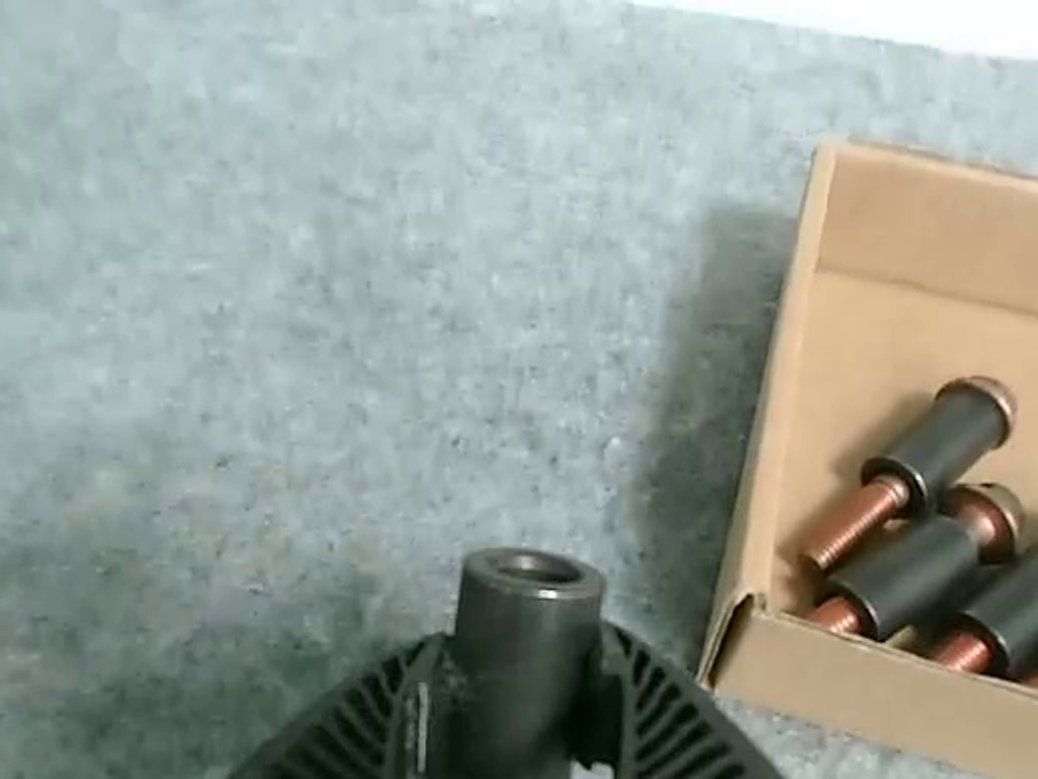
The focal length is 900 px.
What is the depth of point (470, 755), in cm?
12.1
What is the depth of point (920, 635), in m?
0.198
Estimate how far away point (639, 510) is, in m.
0.218
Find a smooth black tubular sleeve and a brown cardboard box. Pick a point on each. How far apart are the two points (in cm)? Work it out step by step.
Smooth black tubular sleeve: at (910, 573), depth ≈ 19.3 cm
Brown cardboard box: at (936, 272), depth ≈ 26.9 cm
Offset in the image plane ≈ 9.0 cm
Depth offset = 26.9 - 19.3 = 7.6 cm
Straight-line distance = √(offset in the image plane² + depth offset²) = √(9.0² + 7.6²) = 11.8 cm
